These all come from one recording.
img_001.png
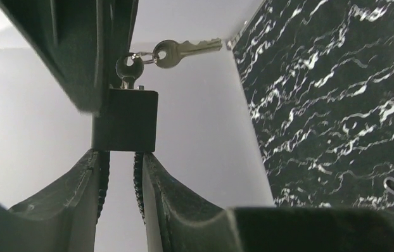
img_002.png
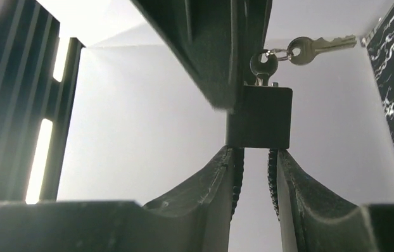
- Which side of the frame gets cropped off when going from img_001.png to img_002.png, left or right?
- right
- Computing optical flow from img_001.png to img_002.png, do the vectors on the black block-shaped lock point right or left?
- right
